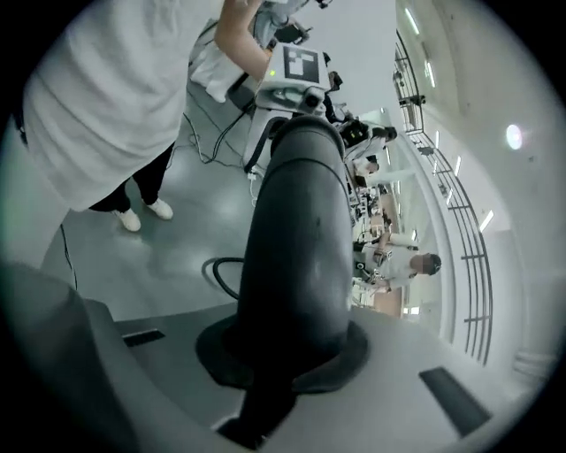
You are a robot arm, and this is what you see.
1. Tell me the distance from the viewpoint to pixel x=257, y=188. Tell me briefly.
Approximately 58.4 inches.
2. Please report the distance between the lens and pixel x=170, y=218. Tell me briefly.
Roughly 31.2 inches from the viewpoint.
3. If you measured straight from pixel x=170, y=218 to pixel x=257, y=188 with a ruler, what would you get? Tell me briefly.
Just about 37.3 inches.
